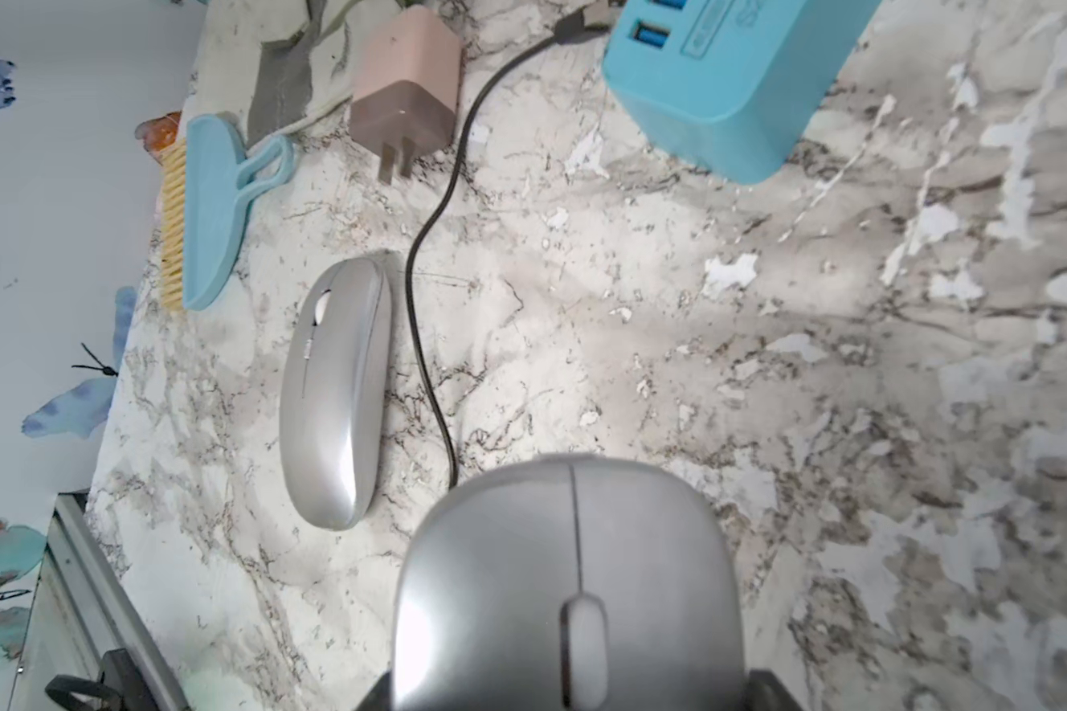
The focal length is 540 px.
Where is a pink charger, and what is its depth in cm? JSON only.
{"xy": [404, 91], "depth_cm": 20.9}
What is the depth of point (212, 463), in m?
0.321
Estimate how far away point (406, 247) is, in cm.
23.9
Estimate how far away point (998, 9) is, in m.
0.123
